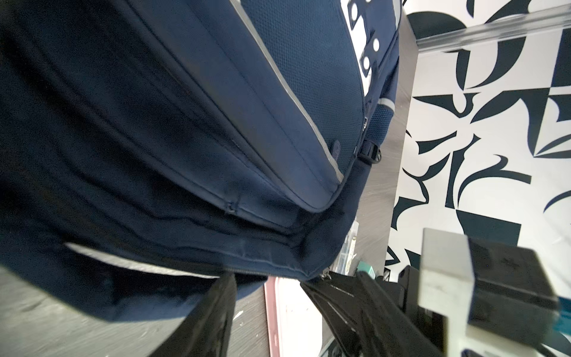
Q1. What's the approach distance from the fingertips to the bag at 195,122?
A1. approximately 5.1 centimetres

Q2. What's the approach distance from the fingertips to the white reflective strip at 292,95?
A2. approximately 9.4 centimetres

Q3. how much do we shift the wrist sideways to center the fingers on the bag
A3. left 5.3 centimetres

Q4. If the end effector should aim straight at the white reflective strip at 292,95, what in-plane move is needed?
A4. right 0.2 centimetres, up 6.8 centimetres

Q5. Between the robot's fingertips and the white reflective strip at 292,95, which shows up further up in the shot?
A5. the white reflective strip at 292,95

